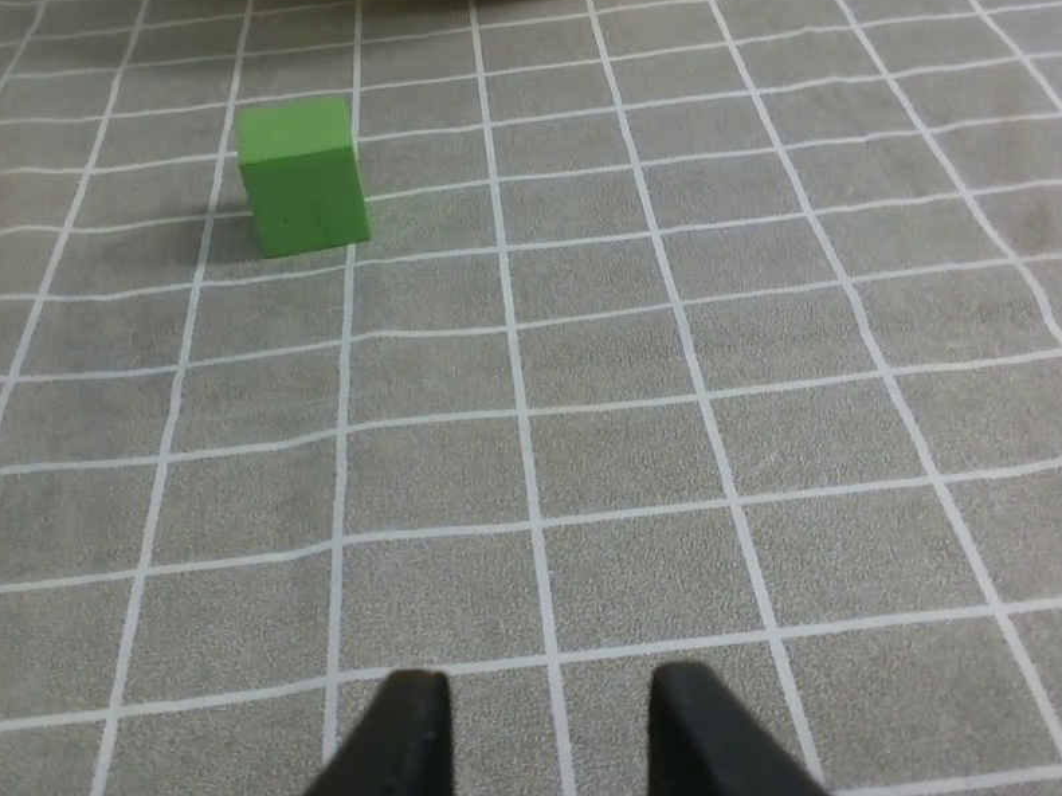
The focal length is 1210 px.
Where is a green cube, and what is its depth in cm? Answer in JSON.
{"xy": [294, 136], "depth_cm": 38.8}
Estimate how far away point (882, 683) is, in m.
0.259
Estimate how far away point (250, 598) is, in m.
0.294
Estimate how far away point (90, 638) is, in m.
0.290
